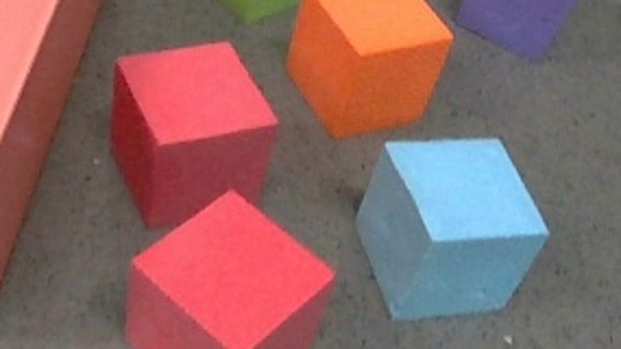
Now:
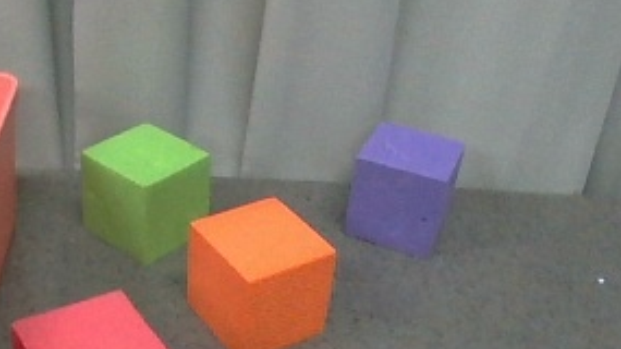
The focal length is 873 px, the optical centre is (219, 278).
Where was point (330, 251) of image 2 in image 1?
[447, 36]
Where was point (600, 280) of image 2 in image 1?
out of view
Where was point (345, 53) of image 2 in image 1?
out of view
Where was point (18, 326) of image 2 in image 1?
[122, 62]
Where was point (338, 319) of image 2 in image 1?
[436, 110]
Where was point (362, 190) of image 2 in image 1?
out of view
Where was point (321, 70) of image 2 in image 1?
out of view
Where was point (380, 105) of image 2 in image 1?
out of view
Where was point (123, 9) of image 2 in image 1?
out of view
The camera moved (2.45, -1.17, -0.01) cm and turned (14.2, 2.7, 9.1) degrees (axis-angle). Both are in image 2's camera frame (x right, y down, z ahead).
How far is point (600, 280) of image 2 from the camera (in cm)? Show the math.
Match in image 1: out of view, so can't triangulate
Depth by eye: about 58.6 cm
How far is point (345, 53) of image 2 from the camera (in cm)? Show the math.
Match in image 1: out of view, so can't triangulate
Depth by eye: about 59.8 cm
